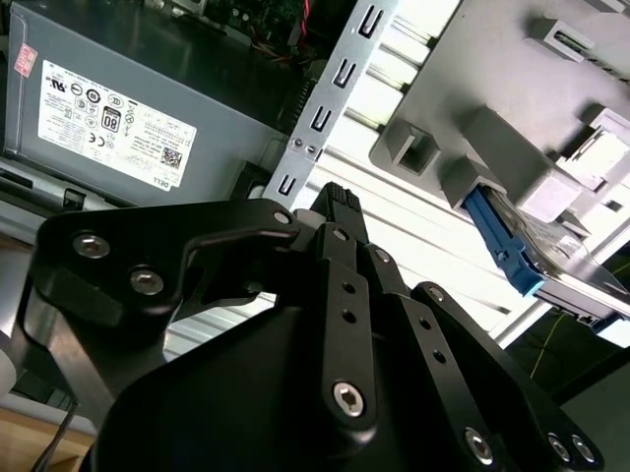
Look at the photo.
Let me know the depth of the spot at column 457, row 44. 30.8 cm
If I'm looking through this camera, how far away is the spot at column 569, row 453? 7.7 cm
Would you say the spot at column 579, row 177 is behind the spot at column 221, row 165, depth-wise, from the camera's view? Return a boolean. True
